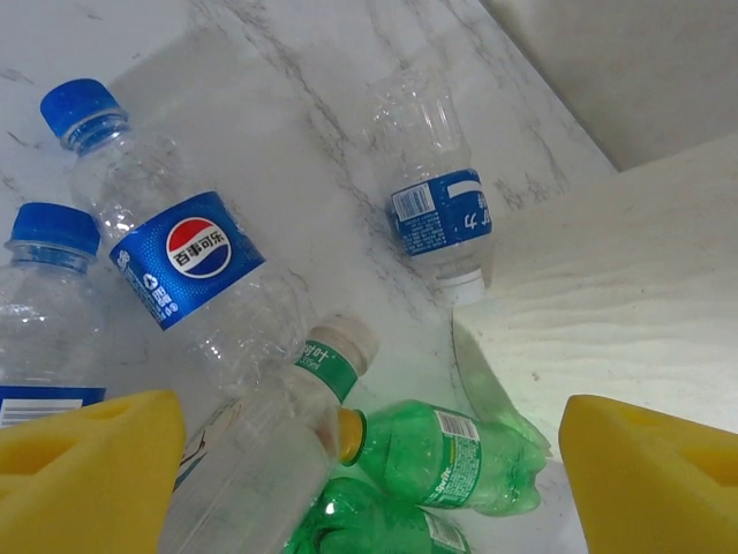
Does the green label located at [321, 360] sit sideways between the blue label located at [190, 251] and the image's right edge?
yes
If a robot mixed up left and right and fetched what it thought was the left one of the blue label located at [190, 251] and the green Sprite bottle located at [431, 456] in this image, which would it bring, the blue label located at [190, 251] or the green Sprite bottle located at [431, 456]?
the green Sprite bottle
